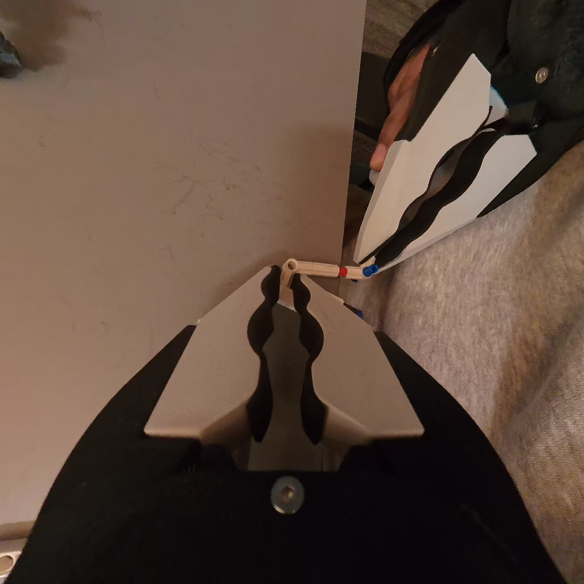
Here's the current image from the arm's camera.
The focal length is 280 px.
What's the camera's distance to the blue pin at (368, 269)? 0.160 meters
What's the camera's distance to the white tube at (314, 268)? 0.154 meters
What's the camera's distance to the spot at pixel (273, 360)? 0.143 meters
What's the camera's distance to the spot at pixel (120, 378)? 0.120 meters
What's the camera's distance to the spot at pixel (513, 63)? 0.130 meters
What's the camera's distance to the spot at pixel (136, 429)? 0.063 meters
